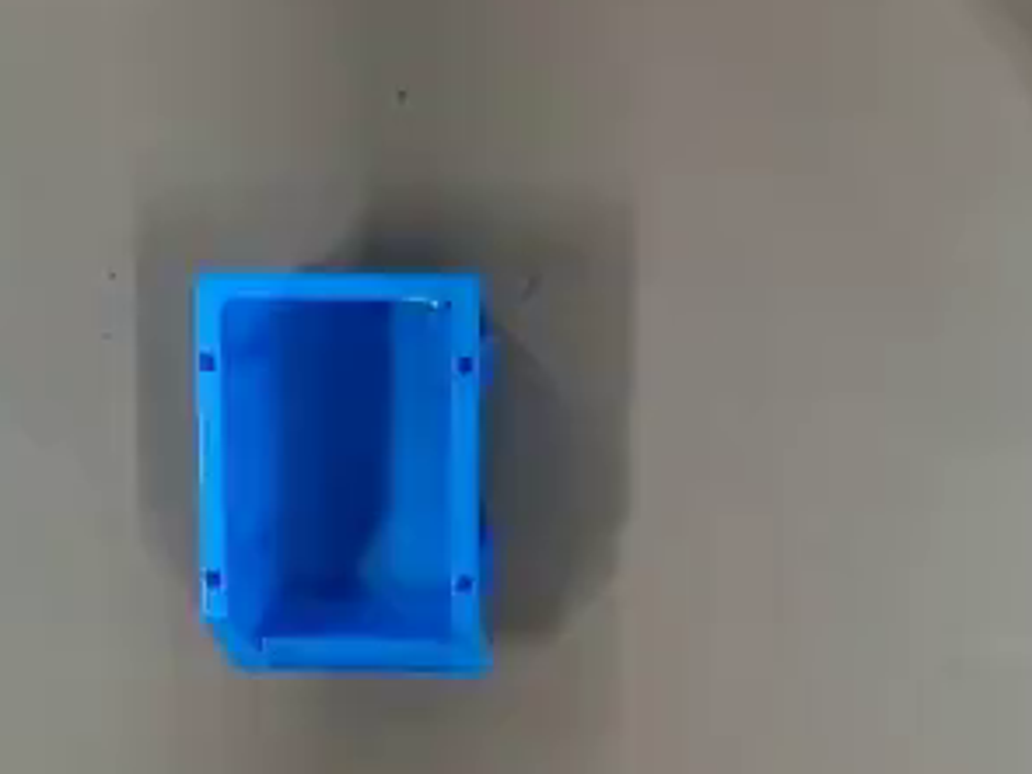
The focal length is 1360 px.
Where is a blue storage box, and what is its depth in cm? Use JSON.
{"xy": [344, 544], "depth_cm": 61.9}
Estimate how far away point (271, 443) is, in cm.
59.5
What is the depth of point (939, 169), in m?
0.59
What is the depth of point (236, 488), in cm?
55.8
